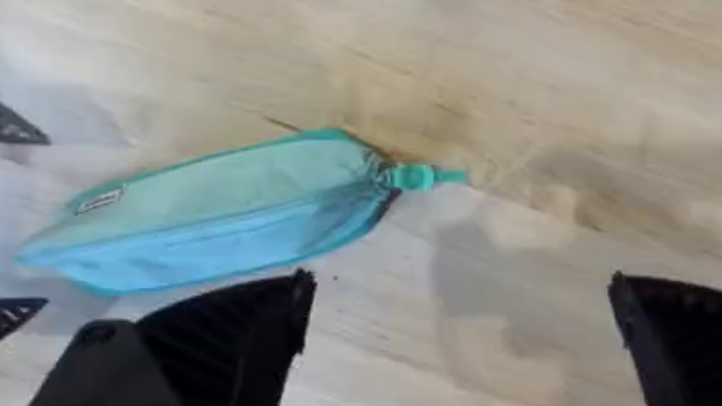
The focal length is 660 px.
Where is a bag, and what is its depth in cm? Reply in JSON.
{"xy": [214, 212], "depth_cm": 39.8}
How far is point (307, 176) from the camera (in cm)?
41.6
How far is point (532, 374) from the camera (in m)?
0.481
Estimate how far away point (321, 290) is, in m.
0.486
